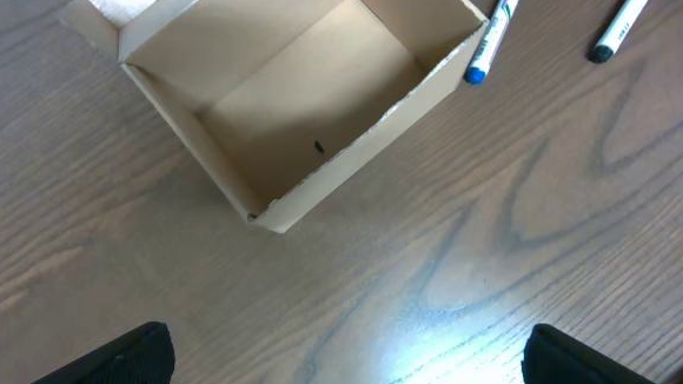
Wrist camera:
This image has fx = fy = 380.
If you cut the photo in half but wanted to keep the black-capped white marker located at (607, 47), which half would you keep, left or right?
right
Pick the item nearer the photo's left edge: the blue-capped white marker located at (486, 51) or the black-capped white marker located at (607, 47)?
the blue-capped white marker
